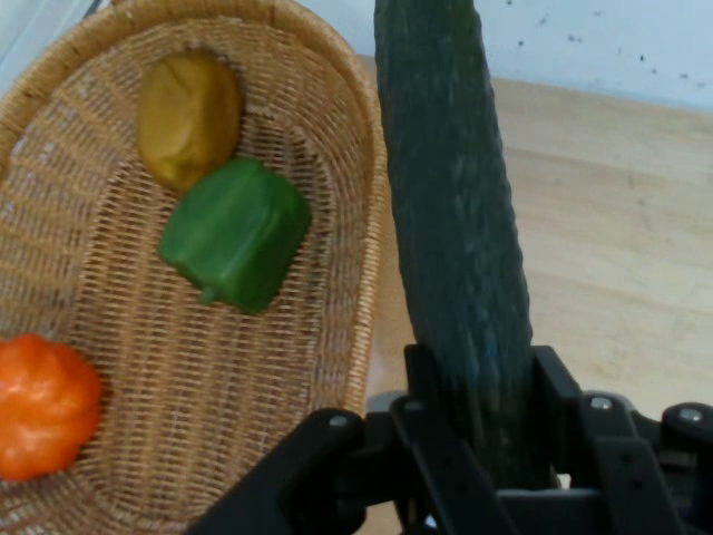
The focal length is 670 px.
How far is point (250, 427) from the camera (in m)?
0.397
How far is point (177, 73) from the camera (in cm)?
40.9
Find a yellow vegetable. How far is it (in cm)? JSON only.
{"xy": [189, 118], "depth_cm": 39.8}
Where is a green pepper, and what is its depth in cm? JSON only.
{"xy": [236, 232], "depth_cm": 36.4}
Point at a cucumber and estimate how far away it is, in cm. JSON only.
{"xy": [451, 223], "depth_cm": 16.6}
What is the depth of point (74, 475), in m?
0.414
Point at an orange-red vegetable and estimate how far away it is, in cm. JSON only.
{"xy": [41, 405], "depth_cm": 37.0}
